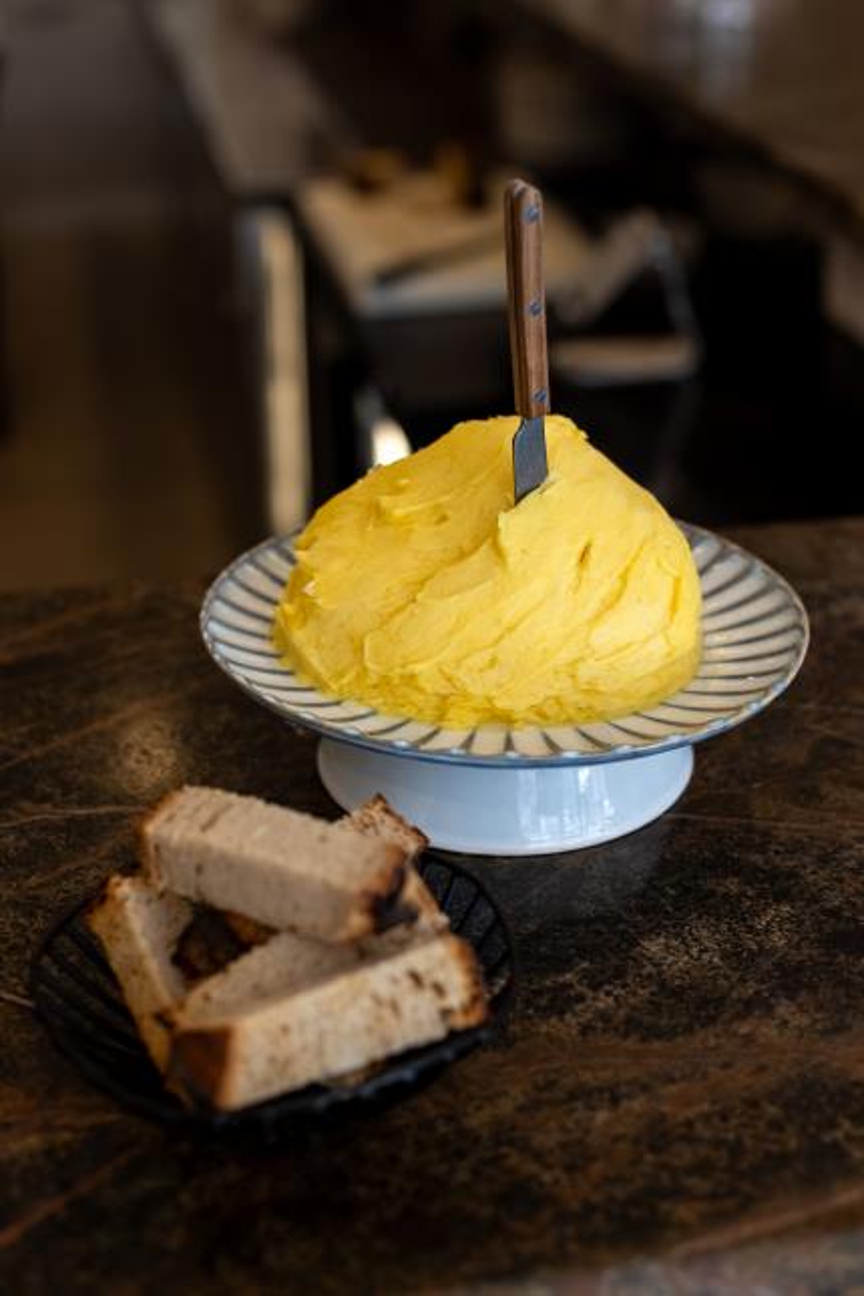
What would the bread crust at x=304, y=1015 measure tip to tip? 11.8 centimetres
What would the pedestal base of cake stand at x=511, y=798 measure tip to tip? 15.6 centimetres
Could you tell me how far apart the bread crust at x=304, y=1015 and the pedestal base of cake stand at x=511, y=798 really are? 23.9 centimetres
